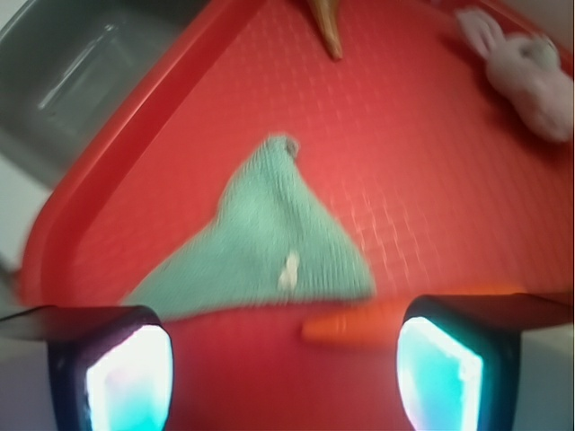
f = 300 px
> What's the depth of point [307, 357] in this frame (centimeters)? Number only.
12.9
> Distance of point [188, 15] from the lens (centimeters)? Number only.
21.4
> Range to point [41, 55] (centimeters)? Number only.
22.4
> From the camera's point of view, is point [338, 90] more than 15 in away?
No
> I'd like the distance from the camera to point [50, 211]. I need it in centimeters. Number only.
12.9
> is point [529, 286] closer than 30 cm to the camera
Yes
